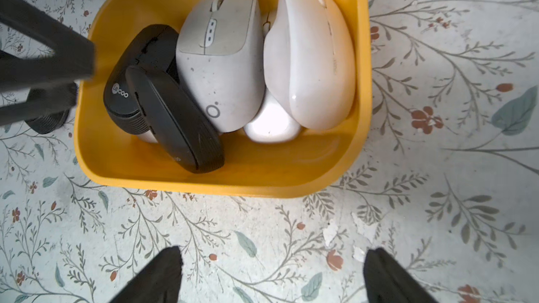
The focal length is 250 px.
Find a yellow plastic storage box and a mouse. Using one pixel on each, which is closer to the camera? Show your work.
Yellow plastic storage box: at (306, 159), depth ≈ 20.1 cm
Mouse: at (221, 35), depth ≈ 17.7 cm
Depths: 17.7 < 20.1
Closer: mouse
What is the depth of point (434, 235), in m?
0.166
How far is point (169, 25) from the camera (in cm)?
24.5
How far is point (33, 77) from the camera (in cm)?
9.5
